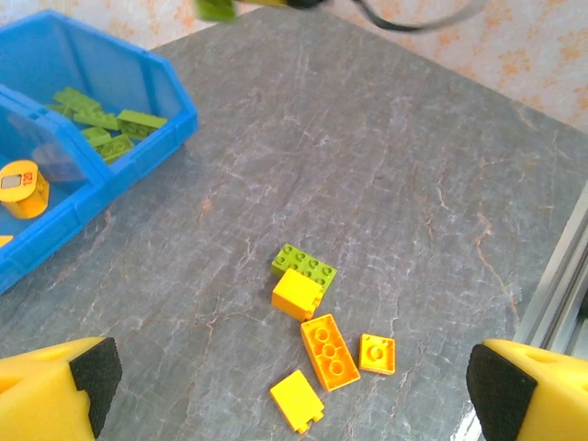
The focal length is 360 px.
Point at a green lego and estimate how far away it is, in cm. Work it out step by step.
Pixel: (290, 257)
Opposite edges: (276, 256), (329, 284)
Size in the image = √((329 - 276)² + (284 - 256)²) = 60 px
Actual size ≈ 6.3 cm
Distance from the camera = focal length · actual size / size in the image = 360 · 6.3 / 60 = 37.8 cm
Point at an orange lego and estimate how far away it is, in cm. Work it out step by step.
Pixel: (333, 365)
Opposite edges: (314, 320), (343, 385)
Size in the image = √((343 - 314)² + (385 - 320)²) = 71 px
Actual size ≈ 6.3 cm
Distance from the camera = focal length · actual size / size in the image = 360 · 6.3 / 71 = 31.9 cm
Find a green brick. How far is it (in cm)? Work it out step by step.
Pixel: (96, 118)
Opposite edges: (75, 113), (118, 123)
Size in the image = √((118 - 75)² + (123 - 113)²) = 44 px
Actual size ≈ 6.2 cm
Distance from the camera = focal length · actual size / size in the image = 360 · 6.2 / 44 = 50.7 cm
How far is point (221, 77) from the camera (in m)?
0.614
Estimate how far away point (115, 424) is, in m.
0.298
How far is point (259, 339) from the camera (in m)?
0.353
